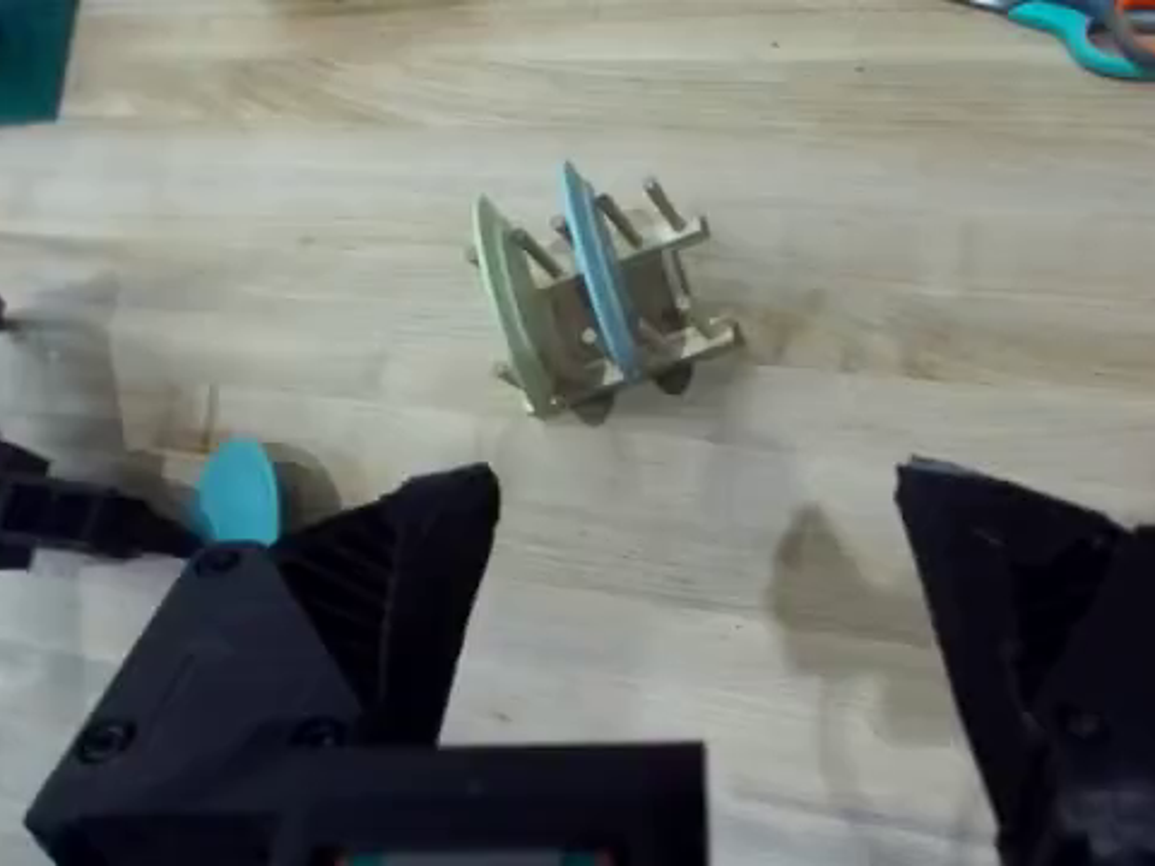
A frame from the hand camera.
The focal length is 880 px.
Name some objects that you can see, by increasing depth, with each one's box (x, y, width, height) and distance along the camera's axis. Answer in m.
- blue plate: [563, 164, 77, 214], 0.400 m
- green plate: [474, 197, 82, 219], 0.424 m

